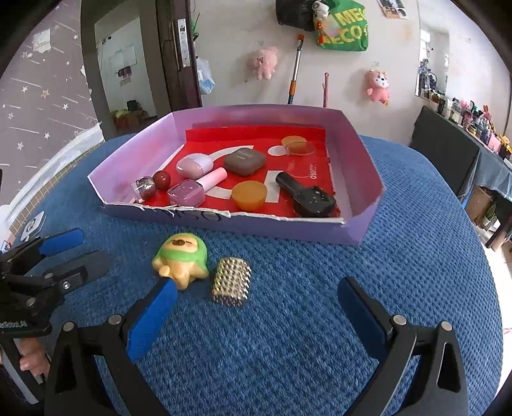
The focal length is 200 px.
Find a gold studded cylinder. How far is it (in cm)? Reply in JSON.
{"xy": [232, 282], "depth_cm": 12.9}
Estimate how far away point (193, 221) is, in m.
0.178
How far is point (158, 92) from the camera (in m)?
1.189
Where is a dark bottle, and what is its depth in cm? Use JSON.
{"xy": [307, 195], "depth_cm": 18.7}
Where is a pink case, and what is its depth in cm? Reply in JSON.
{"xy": [194, 165], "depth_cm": 24.3}
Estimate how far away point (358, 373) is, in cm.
9.1
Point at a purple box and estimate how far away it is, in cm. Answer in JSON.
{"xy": [362, 166], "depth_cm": 16.9}
